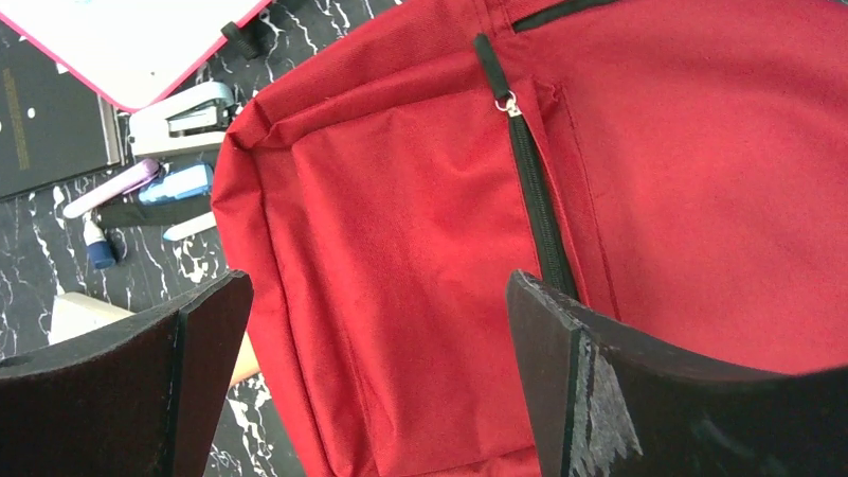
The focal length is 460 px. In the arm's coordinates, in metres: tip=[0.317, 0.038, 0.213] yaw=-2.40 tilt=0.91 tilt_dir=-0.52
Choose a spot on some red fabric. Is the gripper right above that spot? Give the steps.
Red fabric: pixel (681, 85)
Spot straight below the gripper: (474, 248)
Offset right in the picture ≈ 0.119 m
Offset up in the picture ≈ 0.097 m
Picture right, in the arm's axes = (cos(yaw), sin(yaw)) = (cos(-2.40), sin(-2.40)) = (-0.737, -0.675)
Picture up, in the arm's axes = (-sin(yaw), cos(yaw)) = (0.675, -0.737)
Move = offset right * picture right + offset up * picture up = 0.119 * (-0.737, -0.675) + 0.097 * (0.675, -0.737) = (-0.022, -0.152) m
Goal = tip + move = (0.317, 0.038) + (-0.022, -0.152) = (0.295, -0.114) m
Distance to move = sqrt((-0.022)^2 + (-0.152)^2) = 0.154 m
Lined up (within 0.02 m)? 0.154 >= 0.02, so no
